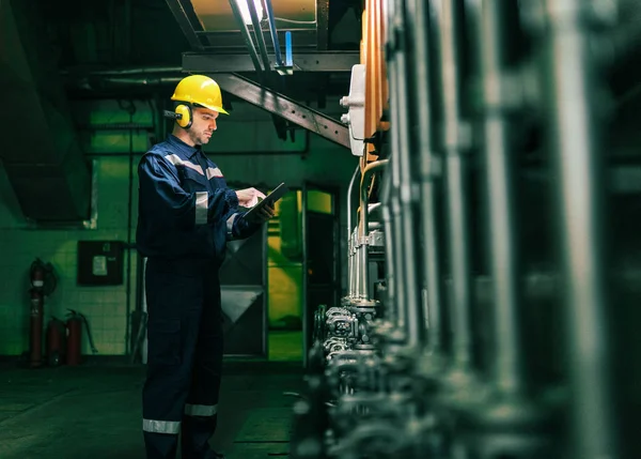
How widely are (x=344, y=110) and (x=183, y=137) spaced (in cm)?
419

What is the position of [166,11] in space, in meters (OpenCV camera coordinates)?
(-1.86, -2.62, 6.70)

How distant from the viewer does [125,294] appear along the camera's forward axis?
21.4 feet

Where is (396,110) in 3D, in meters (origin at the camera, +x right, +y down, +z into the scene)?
(0.14, -0.22, 1.02)

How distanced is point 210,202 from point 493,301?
1.94 metres

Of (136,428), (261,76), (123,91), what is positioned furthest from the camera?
(123,91)

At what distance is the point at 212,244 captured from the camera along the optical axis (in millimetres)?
2486

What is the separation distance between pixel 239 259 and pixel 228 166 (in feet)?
3.74

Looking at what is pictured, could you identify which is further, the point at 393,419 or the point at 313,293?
the point at 313,293

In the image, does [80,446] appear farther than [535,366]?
Yes

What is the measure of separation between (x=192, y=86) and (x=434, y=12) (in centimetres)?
205

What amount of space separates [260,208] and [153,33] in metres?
5.05

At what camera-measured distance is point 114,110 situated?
6.79 metres

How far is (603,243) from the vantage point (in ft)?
1.42

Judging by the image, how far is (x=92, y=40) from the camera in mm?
6762

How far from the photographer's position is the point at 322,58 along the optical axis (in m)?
4.57

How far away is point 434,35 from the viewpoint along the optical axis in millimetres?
1153

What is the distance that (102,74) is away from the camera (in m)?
5.86

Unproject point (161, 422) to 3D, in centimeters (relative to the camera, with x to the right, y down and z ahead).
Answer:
(-65, 79, 228)

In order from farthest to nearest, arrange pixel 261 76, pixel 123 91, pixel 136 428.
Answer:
pixel 123 91
pixel 261 76
pixel 136 428

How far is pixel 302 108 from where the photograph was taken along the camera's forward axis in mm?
4723

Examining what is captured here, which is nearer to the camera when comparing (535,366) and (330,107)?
(535,366)

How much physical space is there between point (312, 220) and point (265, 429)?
3391mm
